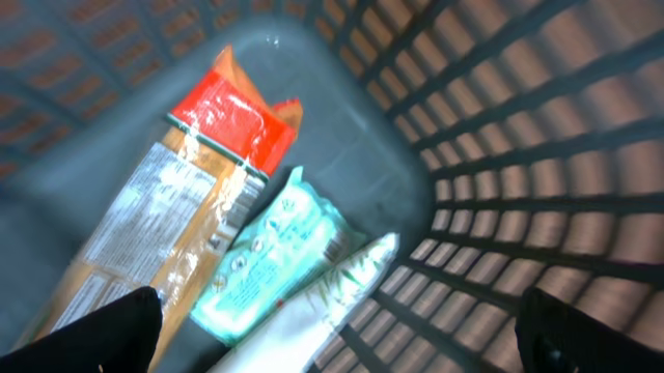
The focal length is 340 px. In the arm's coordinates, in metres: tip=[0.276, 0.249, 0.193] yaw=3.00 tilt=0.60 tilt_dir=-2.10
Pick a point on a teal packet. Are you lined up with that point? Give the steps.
Teal packet: at (298, 238)
Spot straight below the gripper: (278, 252)
Error right in the image ≈ 0.014 m
Error up in the image ≈ 0.010 m
Image right, in the arm's axes = (cos(yaw), sin(yaw)) = (cos(3.00), sin(3.00)) = (-0.990, 0.141)
Image up, in the arm's axes = (-sin(yaw), cos(yaw)) = (-0.141, -0.990)
Move = error right * image right + error up * image up = 0.014 * (-0.990, 0.141) + 0.010 * (-0.141, -0.990) = (-0.015, -0.008) m
Goal = tip + move = (0.276, 0.249) + (-0.015, -0.008) = (0.261, 0.241) m
Distance to move = sqrt((-0.015)^2 + (-0.008)^2) = 0.017 m
Lined up (within 0.02 m)? 0.017 < 0.02, so yes
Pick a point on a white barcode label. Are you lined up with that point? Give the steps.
White barcode label: at (233, 219)
Spot straight below the gripper: (278, 252)
Error right in the image ≈ -0.031 m
Error up in the image ≈ 0.024 m
Image right, in the arm's axes = (cos(yaw), sin(yaw)) = (cos(3.00), sin(3.00)) = (-0.990, 0.141)
Image up, in the arm's axes = (-sin(yaw), cos(yaw)) = (-0.141, -0.990)
Move = error right * image right + error up * image up = -0.031 * (-0.990, 0.141) + 0.024 * (-0.141, -0.990) = (0.027, -0.028) m
Goal = tip + move = (0.276, 0.249) + (0.027, -0.028) = (0.303, 0.221) m
Distance to move = sqrt(0.027^2 + (-0.028)^2) = 0.039 m
Lined up (within 0.02 m)? 0.039 >= 0.02, so no
